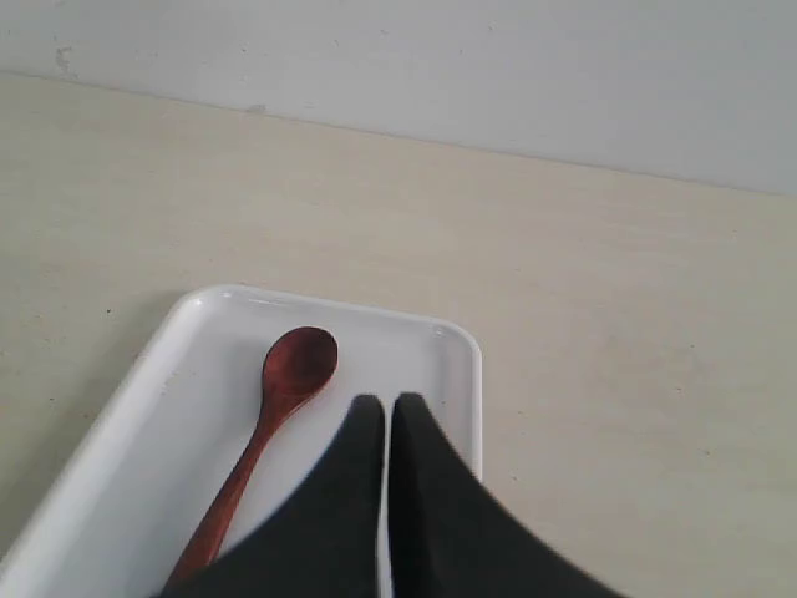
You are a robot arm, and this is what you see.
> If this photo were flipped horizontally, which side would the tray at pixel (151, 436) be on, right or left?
right
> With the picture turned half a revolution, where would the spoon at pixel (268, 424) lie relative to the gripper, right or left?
right
